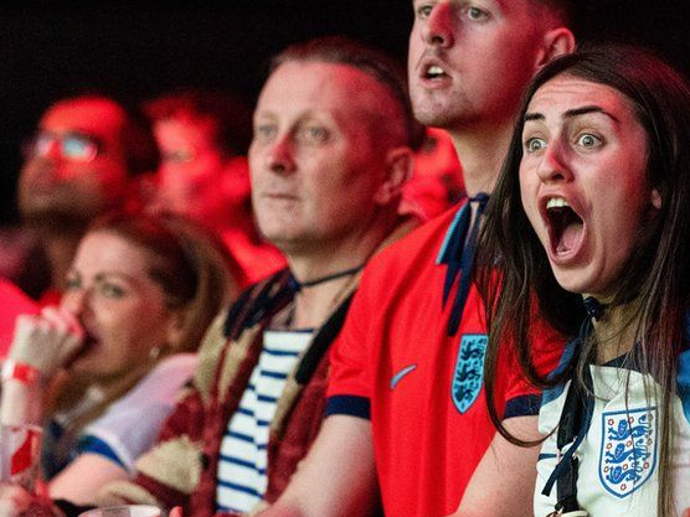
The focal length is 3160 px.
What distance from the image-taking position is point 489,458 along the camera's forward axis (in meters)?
5.43

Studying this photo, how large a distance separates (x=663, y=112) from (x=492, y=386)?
0.59 metres

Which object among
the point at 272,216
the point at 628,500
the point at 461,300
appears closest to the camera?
the point at 628,500

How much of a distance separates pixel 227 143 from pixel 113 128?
0.40 metres

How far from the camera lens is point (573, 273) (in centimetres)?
494

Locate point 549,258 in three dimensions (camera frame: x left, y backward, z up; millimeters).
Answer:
(-329, -5086, 0)

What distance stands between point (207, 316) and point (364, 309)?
6.99 ft

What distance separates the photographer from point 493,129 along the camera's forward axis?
20.3ft

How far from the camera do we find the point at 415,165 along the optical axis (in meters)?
7.53

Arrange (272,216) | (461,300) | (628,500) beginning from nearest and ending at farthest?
(628,500)
(461,300)
(272,216)

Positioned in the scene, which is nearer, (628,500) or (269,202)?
(628,500)

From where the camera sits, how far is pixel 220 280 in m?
8.59

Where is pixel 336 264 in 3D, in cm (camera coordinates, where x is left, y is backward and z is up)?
(2, -722, -1)

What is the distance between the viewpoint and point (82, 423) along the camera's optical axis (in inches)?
336

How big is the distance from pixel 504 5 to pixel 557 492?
1686mm

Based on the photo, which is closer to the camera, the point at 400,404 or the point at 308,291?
the point at 400,404

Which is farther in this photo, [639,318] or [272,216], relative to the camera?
[272,216]

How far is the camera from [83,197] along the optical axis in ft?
36.1

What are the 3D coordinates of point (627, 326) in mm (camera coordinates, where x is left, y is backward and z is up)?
(-441, -4924, -107)

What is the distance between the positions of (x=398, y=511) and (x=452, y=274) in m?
0.46

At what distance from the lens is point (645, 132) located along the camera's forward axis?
16.2 ft

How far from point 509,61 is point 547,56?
0.14 meters

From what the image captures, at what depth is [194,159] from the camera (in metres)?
11.1
